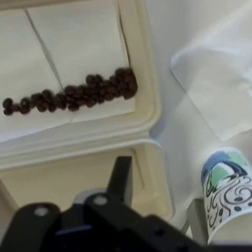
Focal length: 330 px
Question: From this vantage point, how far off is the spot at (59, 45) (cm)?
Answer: Its depth is about 31.1 cm.

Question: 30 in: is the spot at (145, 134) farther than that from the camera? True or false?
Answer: False.

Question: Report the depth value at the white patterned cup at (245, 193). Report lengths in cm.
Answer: Estimated at 31.3 cm.

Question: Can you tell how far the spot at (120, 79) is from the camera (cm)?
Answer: Estimated at 33.0 cm.

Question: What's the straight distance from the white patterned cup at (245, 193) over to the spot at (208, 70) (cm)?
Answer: approx 12.9 cm

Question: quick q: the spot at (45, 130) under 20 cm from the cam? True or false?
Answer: False.

